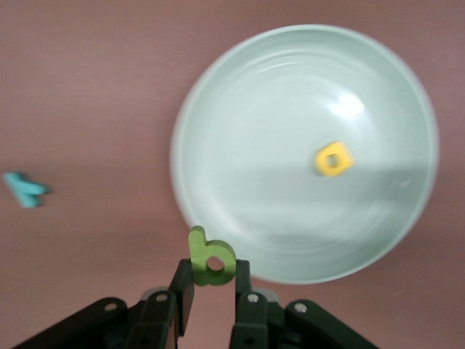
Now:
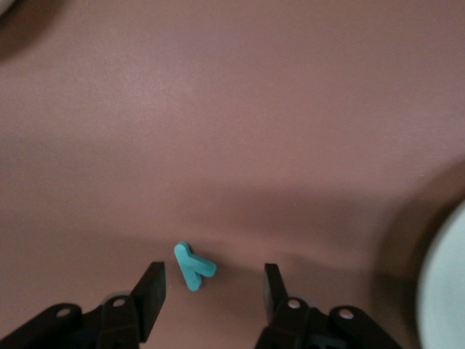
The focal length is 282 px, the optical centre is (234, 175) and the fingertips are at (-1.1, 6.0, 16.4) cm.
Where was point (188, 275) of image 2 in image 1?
[17, 195]
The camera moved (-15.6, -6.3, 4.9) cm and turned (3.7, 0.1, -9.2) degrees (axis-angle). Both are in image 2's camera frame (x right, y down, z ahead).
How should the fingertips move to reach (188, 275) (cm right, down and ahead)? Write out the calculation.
In image 1: (17, 195)
Lens distortion: small
Without the rotation = (17, 195) rotated by (-3.7, -0.1, 9.2) degrees = (14, 178)
Shift in x = 14 - 188 = -174 px
Pixels from centre = 14 - 234 = -220 px
Depth = (focal length · move right - pixels from centre · move ahead) / shift = (282 · (-15.6) - (-220) · 4.9) / (-174) = (-4399.2 - (-1078)) / (-174) = -3321.2 / (-174) = 19.1 cm
Right of the camera = (x - centre x) · depth / focal length = (188 - 234) · 19.1 / 282 = -3.1 cm
Down from the camera = (y - centre y) · depth / focal length = (275 - 175) · 19.1 / 282 = 6.8 cm
Offset = (right, down, depth) - fingertips = (-3.1, 6.8, 19.1) - (-1.1, 6.0, 16.4) = (-2.0, 0.8, 2.7) cm
Between the fingers? no
